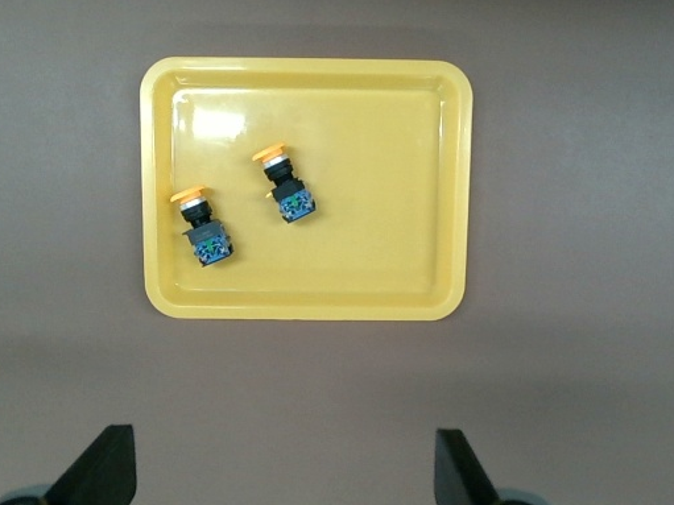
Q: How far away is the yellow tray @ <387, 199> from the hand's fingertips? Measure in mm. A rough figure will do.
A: 410
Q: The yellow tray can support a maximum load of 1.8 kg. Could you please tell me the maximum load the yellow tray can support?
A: The yellow tray can support a maximum load of 1.8 kg.
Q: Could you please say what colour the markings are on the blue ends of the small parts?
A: Green, with some black
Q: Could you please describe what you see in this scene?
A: A yellow rectangular tray with rounded corners sits on a plain grey surface. Two similar small parts with orange tops, black middles and blue ends lie on the left side of it. Two dark gripper fingers show at the bottom edge of the photo.
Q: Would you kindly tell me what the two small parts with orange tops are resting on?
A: They are resting on the yellow tray.
